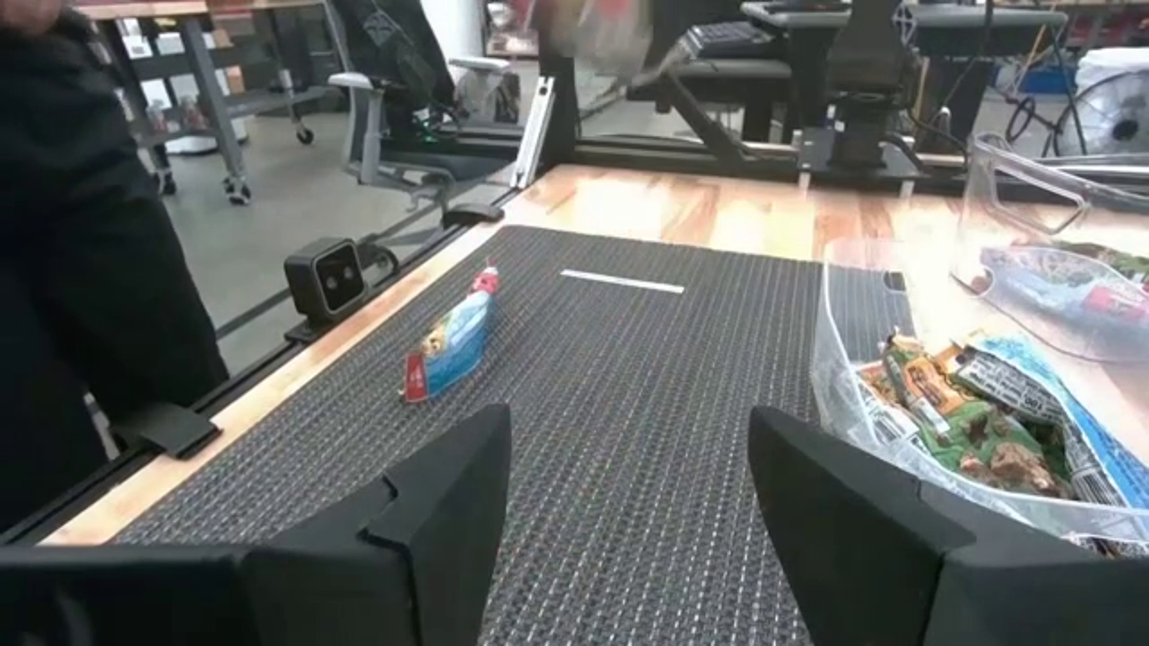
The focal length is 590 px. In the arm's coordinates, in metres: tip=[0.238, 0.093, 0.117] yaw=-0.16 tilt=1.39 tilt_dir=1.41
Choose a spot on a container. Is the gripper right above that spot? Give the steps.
Container: pixel (972, 395)
Going straight down, the gripper lands: below the picture
Error right in the picture ~ 0.171 m
Error up in the picture ~ 0.129 m
Picture right, in the arm's axes = (cos(yaw), sin(yaw)) = (cos(-0.16), sin(-0.16)) = (0.987, -0.159)
Picture up, in the arm's axes = (-sin(yaw), cos(yaw)) = (0.159, 0.987)
Move = error right * picture right + error up * picture up = 0.171 * (0.987, -0.159) + 0.129 * (0.159, 0.987) = (0.189, 0.100) m
Target = tip + move = (0.238, 0.093) + (0.189, 0.100) = (0.427, 0.193) m
Length of the move = sqrt(0.189**2 + 0.100**2) = 0.214 m
Lined up (within 0.02 m)? 0.214 >= 0.02, so no
